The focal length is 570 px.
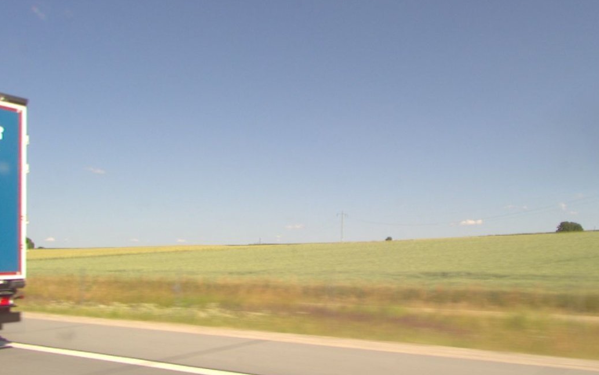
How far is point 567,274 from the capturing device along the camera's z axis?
30922 mm

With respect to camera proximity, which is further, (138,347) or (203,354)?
(138,347)

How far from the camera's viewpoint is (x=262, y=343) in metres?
9.64

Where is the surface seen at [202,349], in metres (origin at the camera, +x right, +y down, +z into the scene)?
(-1.59, 2.53, 9.26)

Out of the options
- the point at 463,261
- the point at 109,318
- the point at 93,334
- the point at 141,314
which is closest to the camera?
the point at 93,334

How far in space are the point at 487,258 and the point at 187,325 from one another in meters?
40.6

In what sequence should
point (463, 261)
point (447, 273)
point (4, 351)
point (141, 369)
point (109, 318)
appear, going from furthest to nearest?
point (463, 261), point (447, 273), point (109, 318), point (4, 351), point (141, 369)

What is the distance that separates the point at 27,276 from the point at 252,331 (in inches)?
174

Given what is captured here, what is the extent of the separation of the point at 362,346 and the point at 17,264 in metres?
5.44

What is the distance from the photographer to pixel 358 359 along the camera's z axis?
8072 millimetres

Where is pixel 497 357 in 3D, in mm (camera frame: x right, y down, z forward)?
(2889, 2373, 7906)

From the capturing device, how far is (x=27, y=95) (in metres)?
8.91

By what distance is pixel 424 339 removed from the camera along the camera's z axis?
1051 cm

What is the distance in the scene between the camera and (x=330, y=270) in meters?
39.8

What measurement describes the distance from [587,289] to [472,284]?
17.8 feet

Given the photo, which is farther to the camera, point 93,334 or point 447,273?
point 447,273

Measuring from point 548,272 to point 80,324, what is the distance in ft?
90.2

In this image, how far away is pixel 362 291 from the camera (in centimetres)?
2742

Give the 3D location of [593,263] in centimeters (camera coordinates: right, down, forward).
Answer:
(2067, 506, 3805)

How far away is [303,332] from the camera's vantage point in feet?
38.6

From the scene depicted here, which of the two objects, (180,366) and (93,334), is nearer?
(180,366)

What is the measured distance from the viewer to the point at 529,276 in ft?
101

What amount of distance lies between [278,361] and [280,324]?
5970mm
